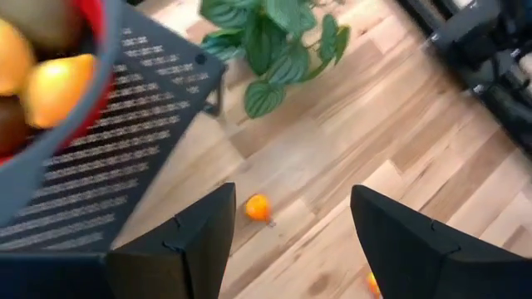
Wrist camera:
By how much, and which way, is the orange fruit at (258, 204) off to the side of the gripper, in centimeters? left by 2.3
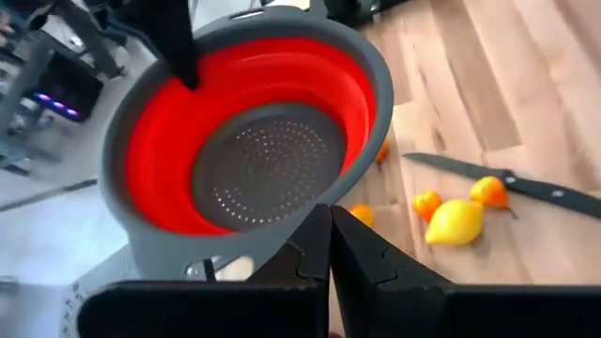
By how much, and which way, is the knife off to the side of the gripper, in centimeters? right by 23.2
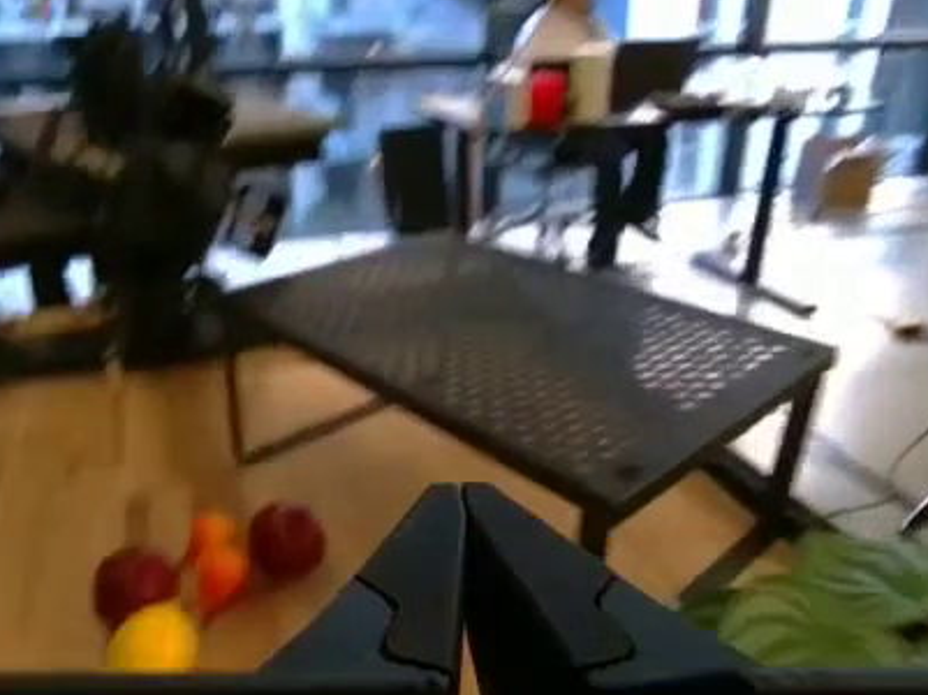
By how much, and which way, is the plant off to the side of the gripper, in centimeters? right by 13.9
